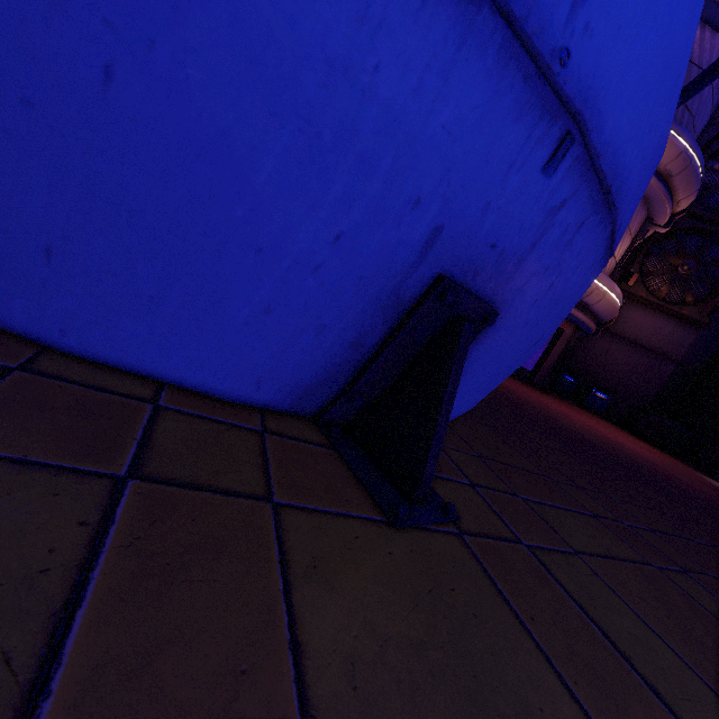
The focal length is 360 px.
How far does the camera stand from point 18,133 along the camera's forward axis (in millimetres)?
1010

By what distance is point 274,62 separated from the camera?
101 cm

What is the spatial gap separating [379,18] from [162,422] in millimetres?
1473

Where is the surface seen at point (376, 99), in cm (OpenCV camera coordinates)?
(5, -80, 111)

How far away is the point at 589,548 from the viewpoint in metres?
2.12

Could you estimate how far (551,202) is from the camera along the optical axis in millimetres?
1605

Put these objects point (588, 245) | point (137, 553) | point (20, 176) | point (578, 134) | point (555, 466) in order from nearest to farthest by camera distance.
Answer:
point (137, 553) → point (20, 176) → point (578, 134) → point (588, 245) → point (555, 466)

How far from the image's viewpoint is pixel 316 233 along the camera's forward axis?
1259 millimetres

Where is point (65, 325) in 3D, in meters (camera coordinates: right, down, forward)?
(-1.10, -0.13, 1.35)

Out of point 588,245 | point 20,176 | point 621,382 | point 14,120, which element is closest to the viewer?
point 14,120

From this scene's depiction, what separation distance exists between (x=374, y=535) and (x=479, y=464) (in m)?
1.51

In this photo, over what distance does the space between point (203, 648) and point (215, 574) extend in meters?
0.17

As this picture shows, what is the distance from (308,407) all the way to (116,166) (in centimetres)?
124

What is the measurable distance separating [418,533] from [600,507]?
2470 millimetres

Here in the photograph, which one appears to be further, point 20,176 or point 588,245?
point 588,245

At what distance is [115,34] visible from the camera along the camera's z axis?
36.0 inches

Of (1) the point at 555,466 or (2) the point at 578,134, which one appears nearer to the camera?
(2) the point at 578,134

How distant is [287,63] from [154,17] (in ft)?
1.10

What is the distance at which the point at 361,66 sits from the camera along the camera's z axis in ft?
3.50

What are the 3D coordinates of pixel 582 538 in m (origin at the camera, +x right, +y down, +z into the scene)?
(1.37, 1.10, 2.21)

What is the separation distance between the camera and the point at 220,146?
42.2 inches

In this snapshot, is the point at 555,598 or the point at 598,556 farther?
the point at 598,556

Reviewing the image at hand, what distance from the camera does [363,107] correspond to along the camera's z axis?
111 centimetres
